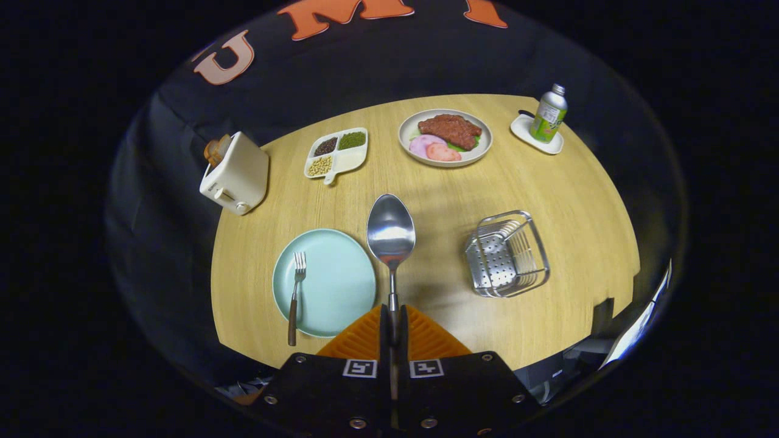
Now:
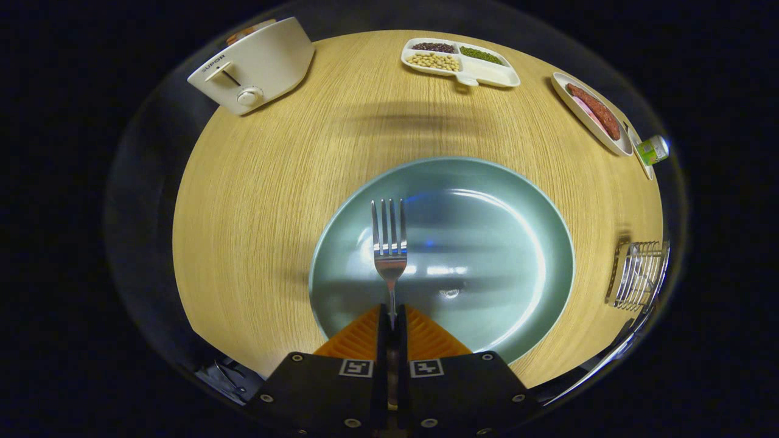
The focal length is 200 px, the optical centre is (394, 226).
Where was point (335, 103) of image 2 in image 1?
[280, 209]
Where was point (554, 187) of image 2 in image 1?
hidden
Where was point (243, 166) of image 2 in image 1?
[246, 245]
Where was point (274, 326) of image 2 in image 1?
[264, 322]
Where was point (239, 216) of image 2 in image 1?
[247, 270]
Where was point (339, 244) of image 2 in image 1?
[281, 273]
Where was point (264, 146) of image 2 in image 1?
[254, 235]
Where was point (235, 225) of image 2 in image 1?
[246, 274]
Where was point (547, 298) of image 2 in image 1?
[373, 289]
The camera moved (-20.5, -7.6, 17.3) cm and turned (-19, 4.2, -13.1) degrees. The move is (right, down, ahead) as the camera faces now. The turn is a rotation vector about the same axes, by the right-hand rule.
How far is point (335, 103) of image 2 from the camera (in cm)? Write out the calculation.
Match in image 1: (280, 209)
Lens distortion: too large to triangulate
Estimated depth ≈ 18.7 cm
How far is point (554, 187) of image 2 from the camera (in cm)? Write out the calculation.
Match in image 1: hidden, so can't triangulate
Estimated depth ≈ 15.7 cm
